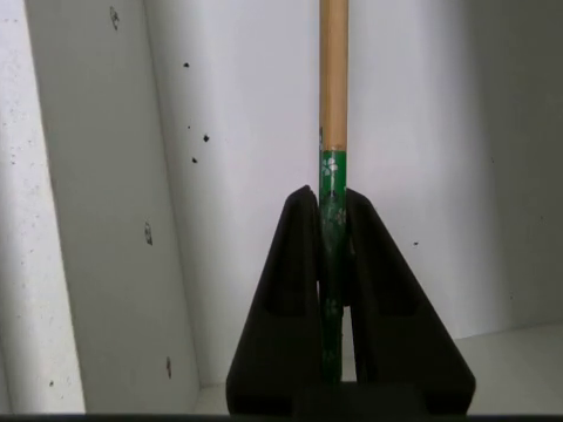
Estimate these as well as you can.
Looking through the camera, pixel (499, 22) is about 24.0 cm away.
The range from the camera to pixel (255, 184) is 23.9 cm.
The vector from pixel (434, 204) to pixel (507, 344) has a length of 9.4 cm.
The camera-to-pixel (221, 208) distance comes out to 24.0 cm.
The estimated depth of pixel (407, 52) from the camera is 24.0 cm.
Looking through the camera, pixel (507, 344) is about 22.3 cm away.
